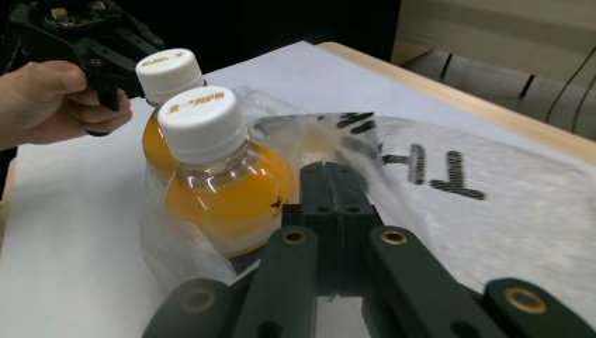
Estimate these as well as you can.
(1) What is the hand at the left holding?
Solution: It is holding a black mechanical device that looks like a gripper.
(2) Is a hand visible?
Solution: Yes, at the left.
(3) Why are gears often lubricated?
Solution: Lubrication reduces friction and wear between the gear teeth.
(4) Say which is more distant from the camera: the spot at (130,321) or the bottle @ (225,190).
Solution: spot at (130,321)
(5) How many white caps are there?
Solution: There are two white caps.
(6) How far is the spot at (415,14) beyond the spot at (218,130) as seen from the camera? Answer in cm. Just the number.
Solution: 143
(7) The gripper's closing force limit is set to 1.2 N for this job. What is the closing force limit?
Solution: The closing force limit is 1.2 N.
